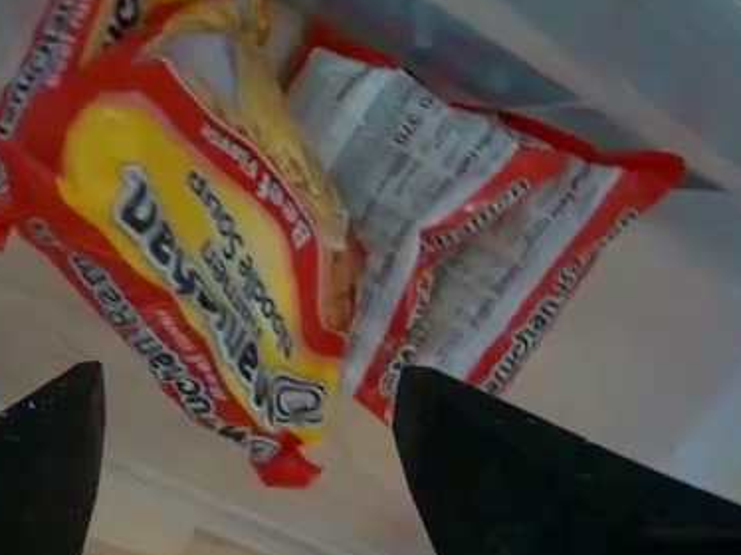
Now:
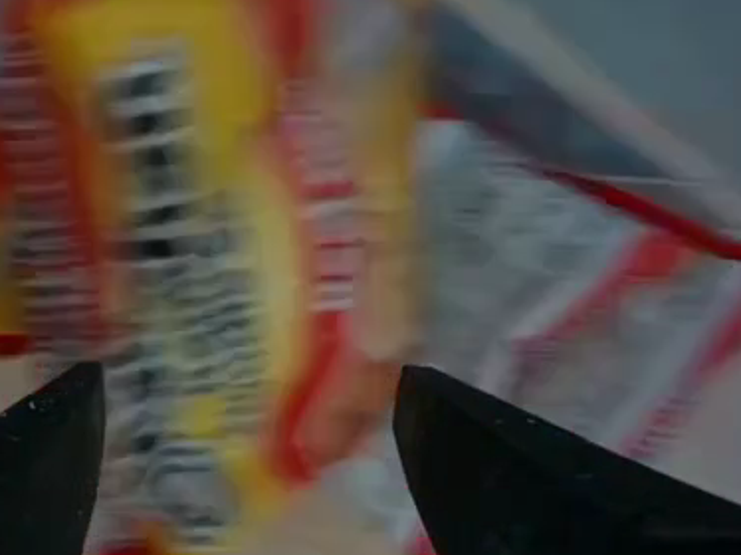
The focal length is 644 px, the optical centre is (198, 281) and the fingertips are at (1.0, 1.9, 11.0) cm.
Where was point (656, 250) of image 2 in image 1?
[544, 160]
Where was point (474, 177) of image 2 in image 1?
[401, 110]
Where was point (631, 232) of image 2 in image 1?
[522, 147]
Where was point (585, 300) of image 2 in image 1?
[484, 198]
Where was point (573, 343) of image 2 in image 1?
[477, 232]
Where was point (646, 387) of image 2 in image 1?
[538, 266]
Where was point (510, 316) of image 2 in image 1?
[424, 211]
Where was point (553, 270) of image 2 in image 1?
[458, 175]
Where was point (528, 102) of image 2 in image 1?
[457, 49]
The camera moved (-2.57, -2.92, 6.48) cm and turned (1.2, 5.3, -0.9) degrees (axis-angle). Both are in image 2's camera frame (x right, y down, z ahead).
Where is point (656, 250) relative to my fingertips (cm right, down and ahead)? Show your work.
In image 1: (544, 160)
Lens distortion: small
Corrected for the turn = (544, 160) rotated by (-1.2, -5.3, 0.9) degrees = (471, 184)
Parallax in x = 471 − 656 = -185 px
Pixels from centre = 471 − 198 = 273 px
Depth = (focal length × move right − pixels from centre × move ahead) ÷ parallax = (644 × (-2.57) − 273 × 6.48) ÷ (-185) = (-1655.08 − 1769.04) ÷ (-185) = -3424.12 ÷ (-185) = 18.5 cm
Right of the camera ≈ 13.4 cm
Down from the camera ≈ -0.9 cm
From the fingertips = (right, down, depth) − fingertips = (13.4, -0.9, 18.5) − (1.0, 1.9, 11.0) = (12.4, -2.8, 7.5) cm
Would the fingertips close on that exact spot? no
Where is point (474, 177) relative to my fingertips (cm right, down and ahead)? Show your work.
In image 1: (401, 110)
Lens distortion: small
Corrected for the turn = (401, 110) rotated by (-1.2, -5.3, 0.9) degrees = (339, 131)
Parallax in x = 339 − 474 = -135 px
Pixels from centre = 339 − 198 = 141 px
Depth = (focal length × move right − pixels from centre × move ahead) ÷ parallax = (644 × (-2.57) − 141 × 6.48) ÷ (-135) = (-1655.08 − 913.68) ÷ (-135) = -2568.76 ÷ (-135) = 19.0 cm
Right of the camera = (x − centre x) × depth ÷ focal length = (474 − 198) × 19.0 ÷ 644 = 8.1 cm
Down from the camera = (y − centre y) × depth ÷ focal length = (177 − 281) × 19.0 ÷ 644 = -3.1 cm
From the fingertips = (right, down, depth) − fingertips = (8.1, -3.1, 19.0) − (1.0, 1.9, 11.0) = (7.1, -5.0, 8.0) cm
Would the fingertips close on that exact spot? no
